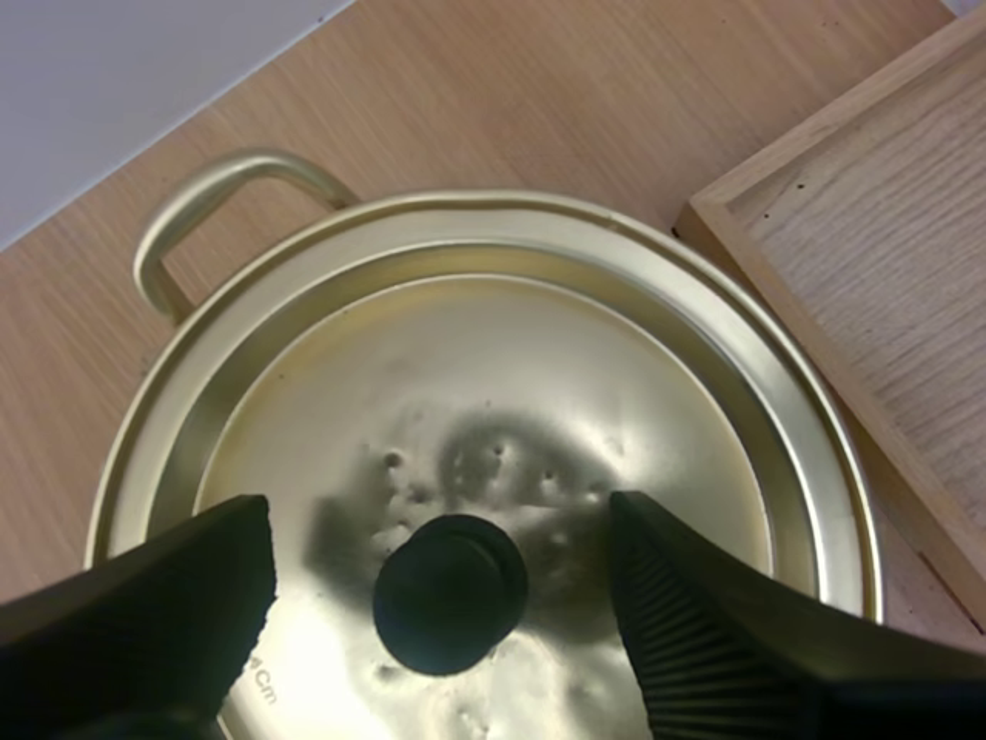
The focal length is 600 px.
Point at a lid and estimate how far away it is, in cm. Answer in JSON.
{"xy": [501, 358], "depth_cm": 13.9}
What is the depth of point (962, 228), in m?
0.191
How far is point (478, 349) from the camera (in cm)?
14.1
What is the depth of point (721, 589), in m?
0.074
